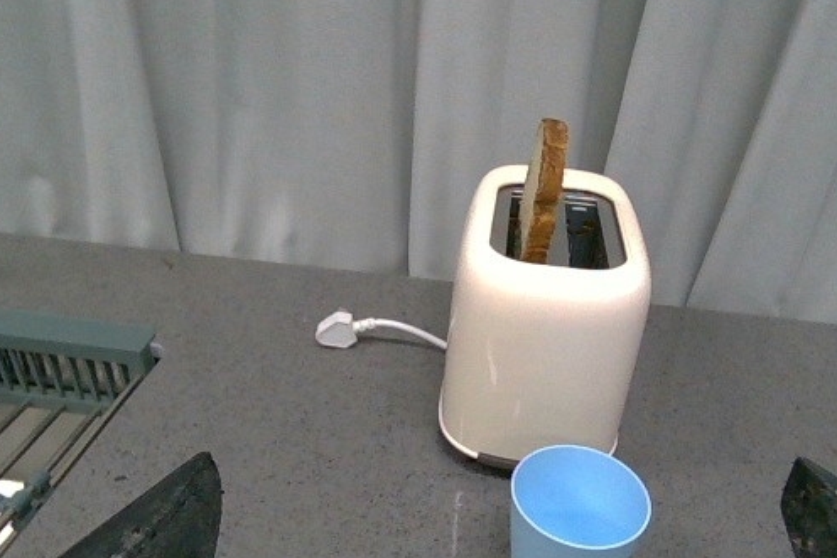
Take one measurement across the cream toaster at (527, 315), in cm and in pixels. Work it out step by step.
Real size ≈ 12.7 cm
Opposite edges: (451, 306), (641, 330)
Size in pixels = √((641 - 451)² + (330 - 306)²) = 192 px
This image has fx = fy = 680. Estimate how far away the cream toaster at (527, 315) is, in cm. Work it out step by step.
Distance = focal length × real size / size in pixels = 680 × 12.7 / 192 = 45.0 cm
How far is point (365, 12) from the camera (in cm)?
61.4
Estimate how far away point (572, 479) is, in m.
0.42
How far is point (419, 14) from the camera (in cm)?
60.6
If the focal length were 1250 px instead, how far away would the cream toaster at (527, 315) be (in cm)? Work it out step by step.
Distance = focal length × real size / size in pixels = 1250 × 12.7 / 192 = 82.7 cm
